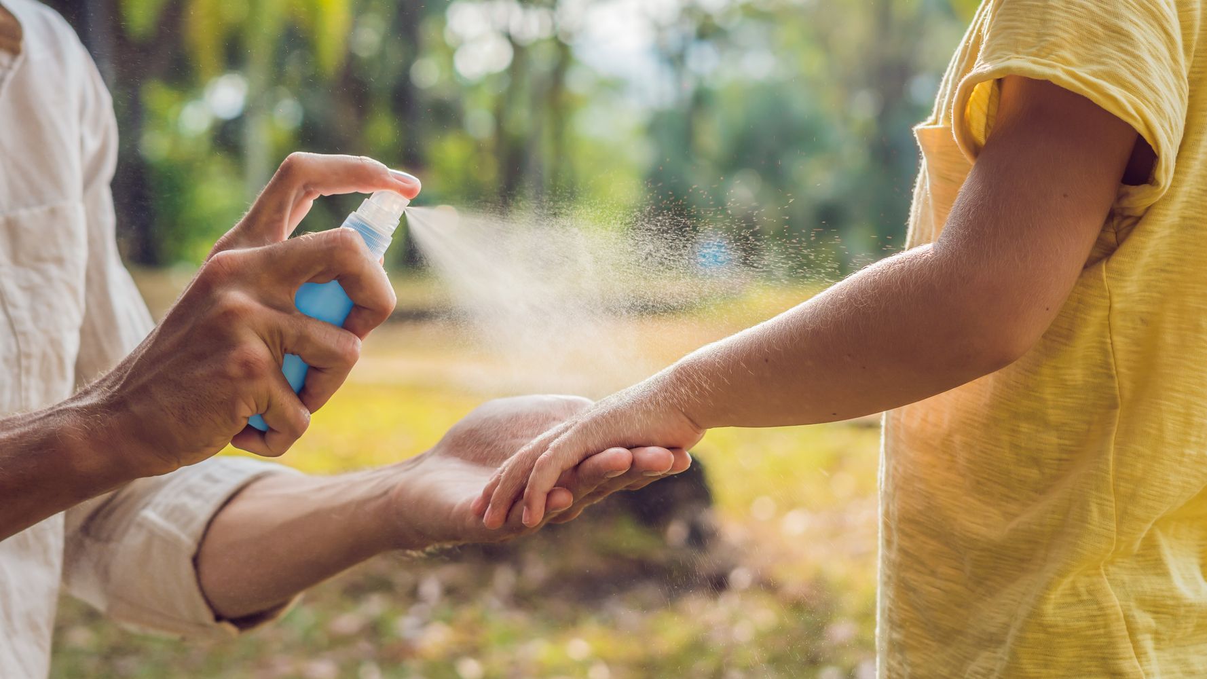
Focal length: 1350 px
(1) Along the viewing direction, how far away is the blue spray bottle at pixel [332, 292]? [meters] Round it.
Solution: Roughly 0.68 m
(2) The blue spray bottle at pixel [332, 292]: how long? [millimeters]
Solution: Roughly 140 mm
